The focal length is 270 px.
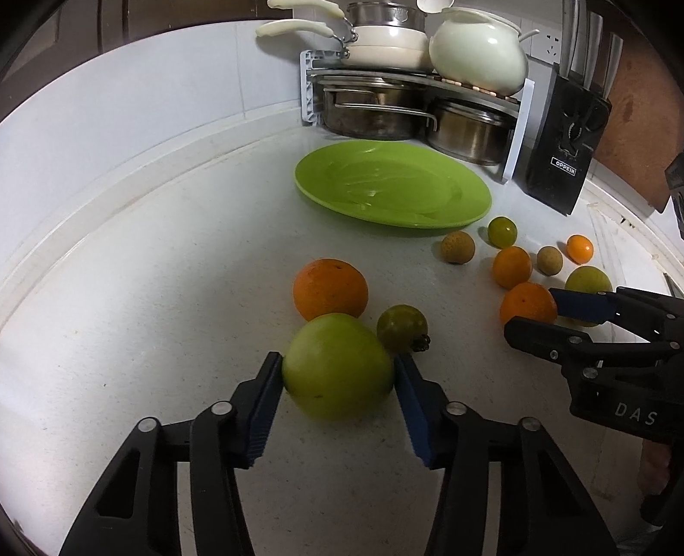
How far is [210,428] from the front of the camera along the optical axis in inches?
2.34

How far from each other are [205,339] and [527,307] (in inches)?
7.97

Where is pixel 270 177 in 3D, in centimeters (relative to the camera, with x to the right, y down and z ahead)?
(-8.9, -12.6, 30.8)

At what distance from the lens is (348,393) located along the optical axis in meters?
0.092

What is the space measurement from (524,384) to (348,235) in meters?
0.177

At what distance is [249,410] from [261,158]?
1.231ft

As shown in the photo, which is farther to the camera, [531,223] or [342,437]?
[531,223]

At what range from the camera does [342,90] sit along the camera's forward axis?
355 mm

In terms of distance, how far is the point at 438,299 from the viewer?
17.6 cm

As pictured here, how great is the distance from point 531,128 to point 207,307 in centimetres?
62.1

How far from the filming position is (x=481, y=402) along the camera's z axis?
123mm

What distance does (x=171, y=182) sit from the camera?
32.5 cm

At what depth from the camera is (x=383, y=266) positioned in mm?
197

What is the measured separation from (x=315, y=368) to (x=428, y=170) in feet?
1.021

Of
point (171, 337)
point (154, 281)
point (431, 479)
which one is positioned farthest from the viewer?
point (154, 281)

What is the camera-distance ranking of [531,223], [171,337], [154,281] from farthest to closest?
1. [531,223]
2. [154,281]
3. [171,337]

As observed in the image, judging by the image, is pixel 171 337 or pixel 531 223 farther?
pixel 531 223

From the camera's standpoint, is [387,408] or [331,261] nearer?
[387,408]

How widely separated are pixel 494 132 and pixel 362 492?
47.3 centimetres

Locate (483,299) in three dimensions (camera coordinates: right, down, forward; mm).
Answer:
(105, 15, 176)

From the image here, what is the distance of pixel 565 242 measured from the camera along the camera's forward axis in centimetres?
23.9

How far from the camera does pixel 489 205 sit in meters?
0.234

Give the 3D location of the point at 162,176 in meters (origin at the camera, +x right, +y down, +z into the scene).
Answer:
(-0.272, -0.159, 0.316)
